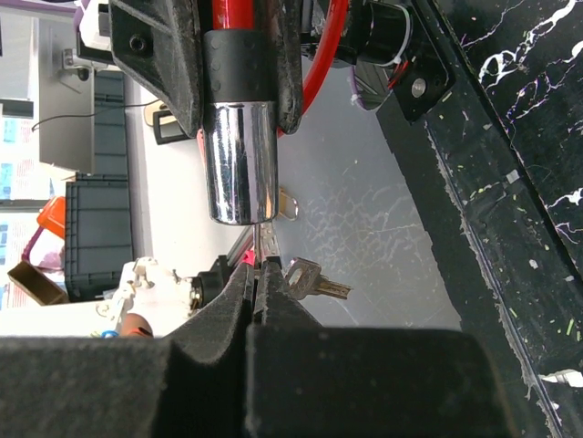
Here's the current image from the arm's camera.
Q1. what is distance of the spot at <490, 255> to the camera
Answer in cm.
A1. about 37 centimeters

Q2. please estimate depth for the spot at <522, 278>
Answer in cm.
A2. about 34 centimeters

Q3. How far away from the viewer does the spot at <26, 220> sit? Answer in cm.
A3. about 234 centimeters

